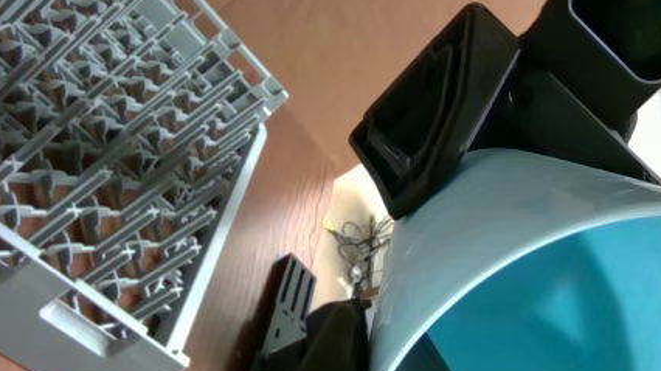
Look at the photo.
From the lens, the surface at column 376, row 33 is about 900 mm away.
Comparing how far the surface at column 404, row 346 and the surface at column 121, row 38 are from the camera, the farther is the surface at column 121, row 38.
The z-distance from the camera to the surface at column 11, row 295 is 377 mm.
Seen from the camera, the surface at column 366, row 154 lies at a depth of 157 mm.
